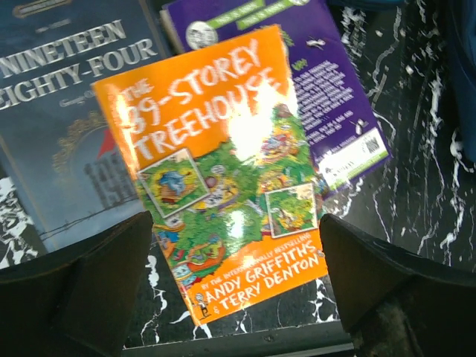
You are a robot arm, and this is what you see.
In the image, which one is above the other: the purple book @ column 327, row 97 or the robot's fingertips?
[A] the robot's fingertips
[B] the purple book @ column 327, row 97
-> B
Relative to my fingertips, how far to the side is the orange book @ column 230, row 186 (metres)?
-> Left: 0.005 m
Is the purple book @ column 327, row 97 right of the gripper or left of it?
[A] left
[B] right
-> B
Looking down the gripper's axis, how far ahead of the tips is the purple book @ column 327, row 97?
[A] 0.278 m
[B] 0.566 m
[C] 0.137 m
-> C
